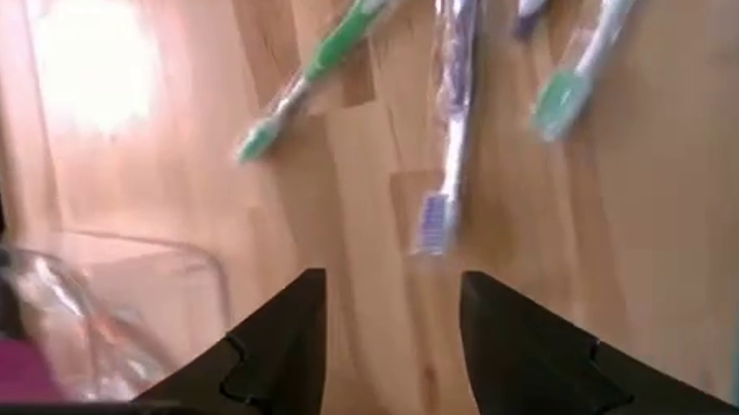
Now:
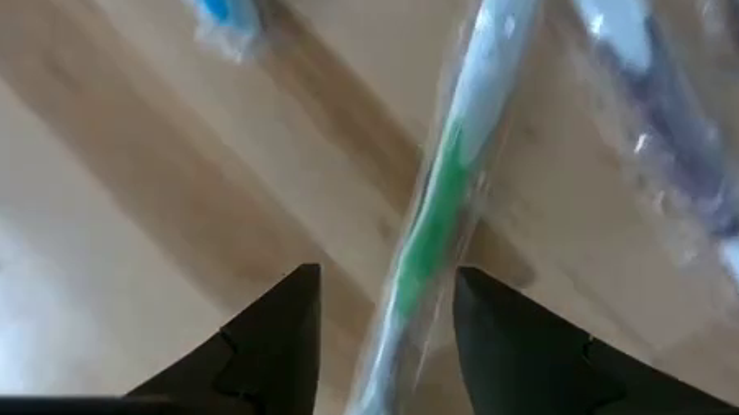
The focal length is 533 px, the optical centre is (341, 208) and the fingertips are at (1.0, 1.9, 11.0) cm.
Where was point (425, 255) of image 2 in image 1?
[329, 49]
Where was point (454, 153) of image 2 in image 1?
[362, 1]
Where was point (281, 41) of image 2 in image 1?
out of view
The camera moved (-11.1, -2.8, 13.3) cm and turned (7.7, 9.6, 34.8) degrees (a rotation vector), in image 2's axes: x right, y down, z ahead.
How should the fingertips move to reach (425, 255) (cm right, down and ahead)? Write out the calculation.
In image 1: (329, 49)
Lens distortion: small
Without the rotation = (329, 49) rotated by (-7.7, -9.6, -34.8) degrees = (177, 178)
Shift in x = 177 - 425 = -248 px
Pixels from centre = 177 - 341 = -164 px
Depth = (focal length * move right - pixels from centre * move ahead) / shift = (533 * (-11.1) - (-164) * 13.3) / (-248) = (-5916.3 - (-2181.2)) / (-248) = -3735.1 / (-248) = 15.1 cm
Right of the camera = (x - centre x) * depth / focal length = (425 - 341) * 15.1 / 533 = 2.4 cm
Down from the camera = (y - centre y) * depth / focal length = (255 - 208) * 15.1 / 533 = 1.3 cm
Offset = (right, down, depth) - fingertips = (2.4, 1.3, 15.1) - (1.0, 1.9, 11.0) = (1.4, -0.6, 4.1) cm
Between the fingers? no
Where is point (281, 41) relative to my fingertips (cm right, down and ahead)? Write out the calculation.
In image 1: out of view, so can't triangulate
Estimated depth: about 15.8 cm
Right of the camera = (x - centre x) * depth / focal length = (281 - 341) * 15.8 / 533 = -1.8 cm
Down from the camera = (y - centre y) * depth / focal length = (41 - 208) * 15.8 / 533 = -5.0 cm
Offset = (right, down, depth) - fingertips = (-1.8, -5.0, 15.8) - (1.0, 1.9, 11.0) = (-2.8, -6.9, 4.8) cm
Between the fingers? no
